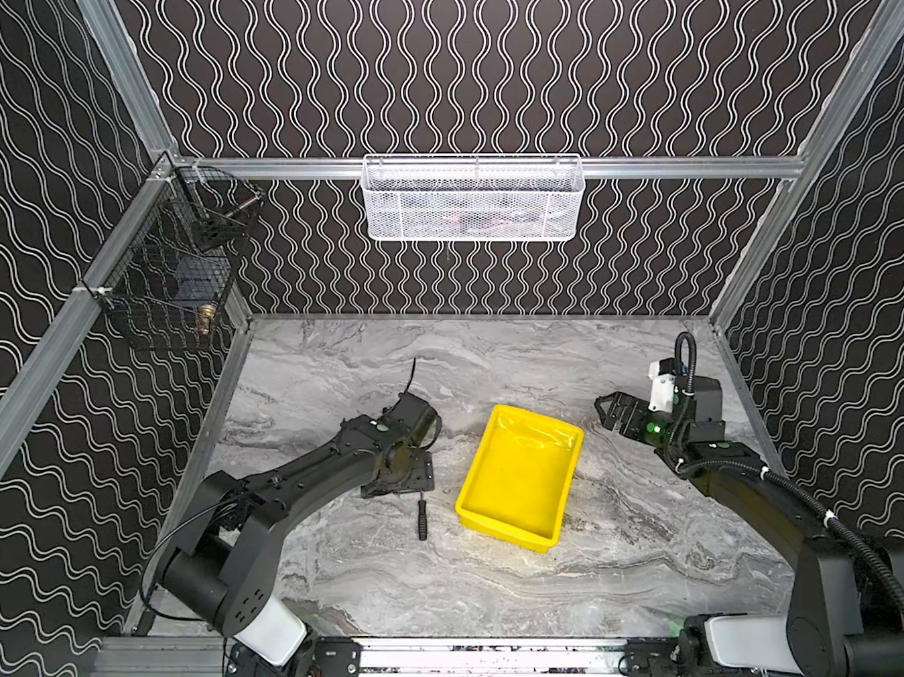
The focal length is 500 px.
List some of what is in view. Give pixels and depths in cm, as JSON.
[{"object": "aluminium corner post", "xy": [795, 193], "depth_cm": 97.2}]
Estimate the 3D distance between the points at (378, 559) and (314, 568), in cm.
11.0
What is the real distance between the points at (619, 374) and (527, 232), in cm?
41.5
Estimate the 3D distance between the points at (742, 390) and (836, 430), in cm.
29.3
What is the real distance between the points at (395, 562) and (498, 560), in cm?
17.9
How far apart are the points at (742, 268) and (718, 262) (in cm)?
5.2
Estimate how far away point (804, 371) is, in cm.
96.2
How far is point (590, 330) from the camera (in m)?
1.211
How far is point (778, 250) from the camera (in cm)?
105.1
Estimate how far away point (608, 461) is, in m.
0.989
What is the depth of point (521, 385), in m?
1.104
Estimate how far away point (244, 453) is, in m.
1.000
